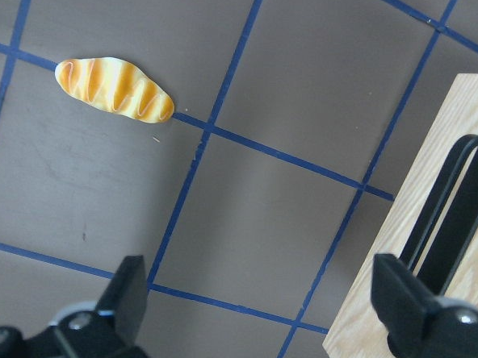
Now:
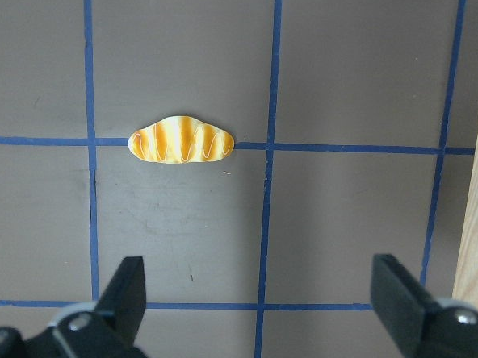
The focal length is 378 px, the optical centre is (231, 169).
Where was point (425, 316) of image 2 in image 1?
on the gripper
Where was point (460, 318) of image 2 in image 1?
on the gripper
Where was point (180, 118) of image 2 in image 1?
[124, 64]
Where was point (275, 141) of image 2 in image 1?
[216, 124]
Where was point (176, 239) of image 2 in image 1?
[78, 191]
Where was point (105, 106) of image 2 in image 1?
[43, 20]
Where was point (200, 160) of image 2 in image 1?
[132, 116]
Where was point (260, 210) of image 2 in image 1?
[177, 189]
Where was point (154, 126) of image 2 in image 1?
[92, 62]
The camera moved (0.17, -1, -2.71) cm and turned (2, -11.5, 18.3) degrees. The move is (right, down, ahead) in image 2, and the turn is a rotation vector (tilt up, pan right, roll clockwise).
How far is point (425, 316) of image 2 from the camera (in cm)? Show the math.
In image 1: it moves with the camera, so can't triangulate
Estimated depth ≈ 10.6 cm
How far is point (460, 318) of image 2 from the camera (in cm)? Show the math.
In image 1: it moves with the camera, so can't triangulate
Estimated depth ≈ 9.6 cm
